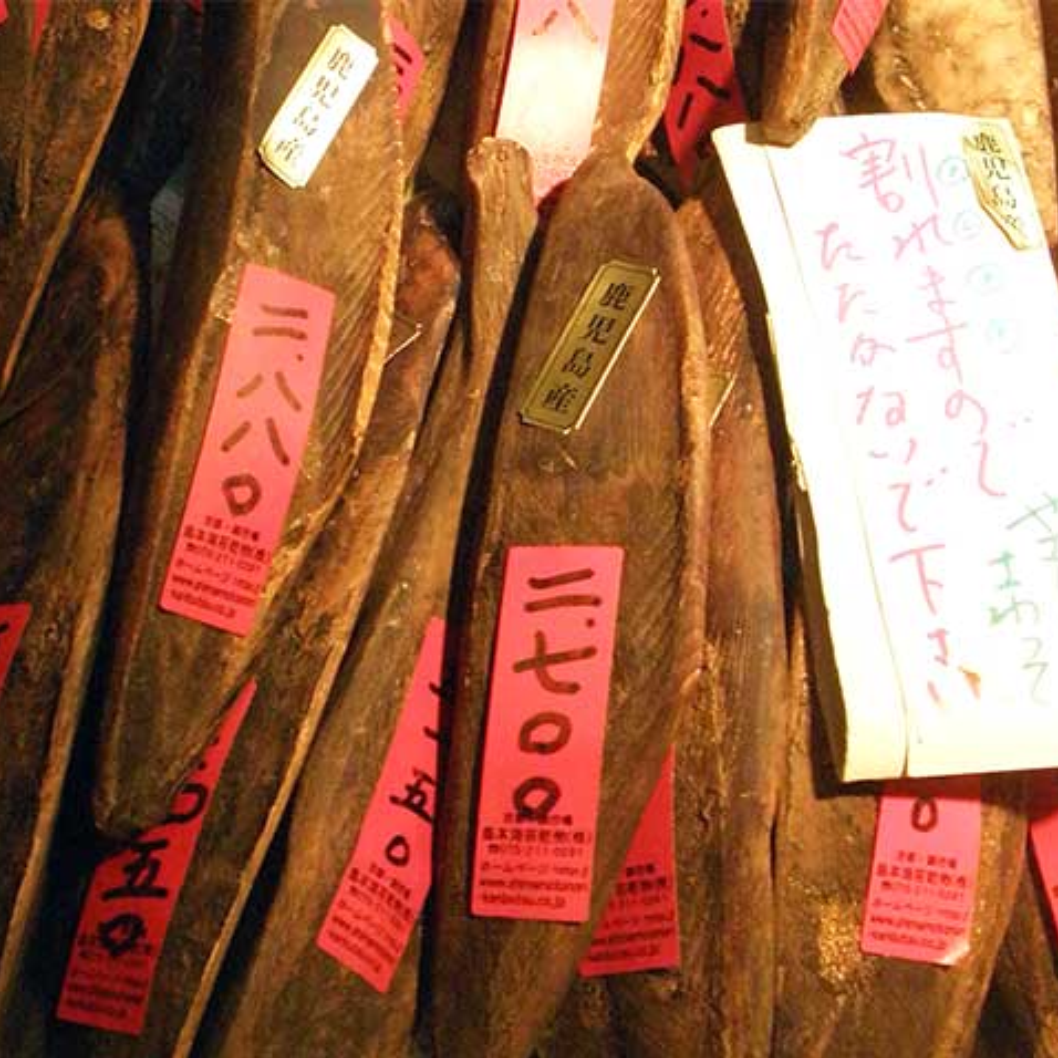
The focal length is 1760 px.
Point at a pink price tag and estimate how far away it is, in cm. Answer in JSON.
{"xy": [251, 450], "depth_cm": 36.5}
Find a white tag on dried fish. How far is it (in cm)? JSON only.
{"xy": [317, 105], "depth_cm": 38.2}
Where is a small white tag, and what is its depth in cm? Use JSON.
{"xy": [948, 461], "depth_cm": 38.3}
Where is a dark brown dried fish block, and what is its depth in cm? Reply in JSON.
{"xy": [656, 612], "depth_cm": 37.1}
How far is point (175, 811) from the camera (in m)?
0.37
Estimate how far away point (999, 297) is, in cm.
39.8
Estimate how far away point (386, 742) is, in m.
0.38
